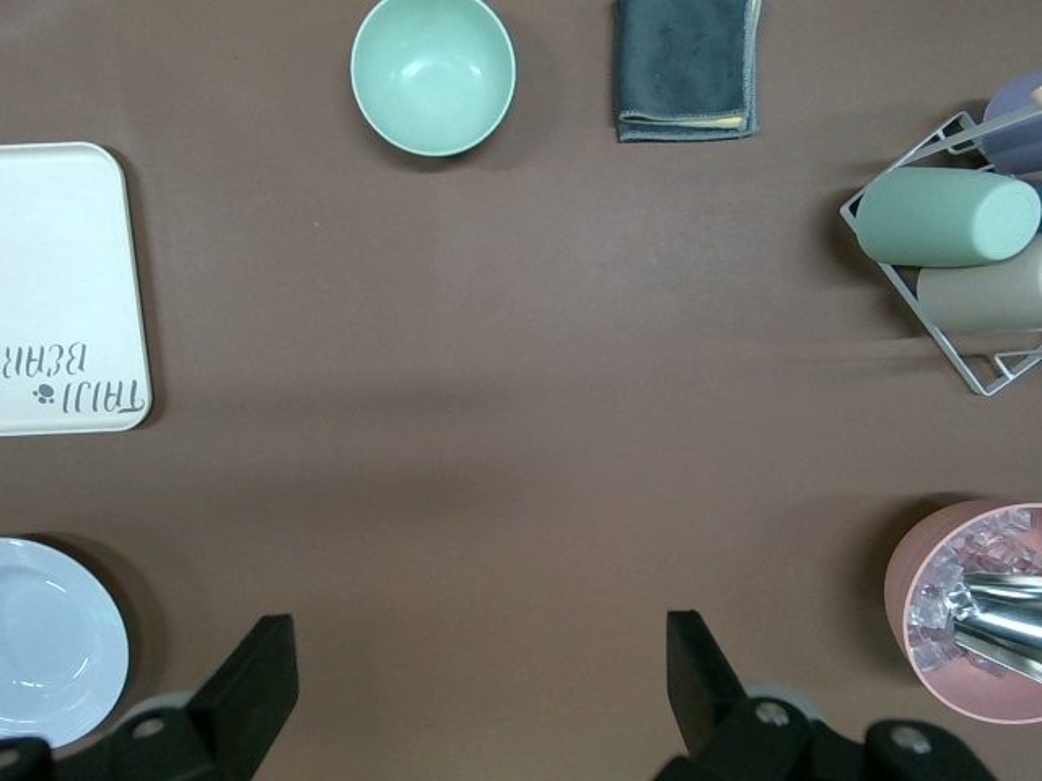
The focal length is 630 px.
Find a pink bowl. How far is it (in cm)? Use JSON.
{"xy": [1011, 698], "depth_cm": 56.7}
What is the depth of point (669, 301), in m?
0.585
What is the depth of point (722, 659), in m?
0.126
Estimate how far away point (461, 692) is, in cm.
63.7
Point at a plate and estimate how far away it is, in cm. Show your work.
Pixel: (62, 633)
Edges: (64, 554), (64, 744)
Span in pixels = 744 - 554 = 190 px
Actual span ≈ 19.2 cm
Depth = focal length × actual span / span in pixels = 630 × 19.2 / 190 = 63.7 cm
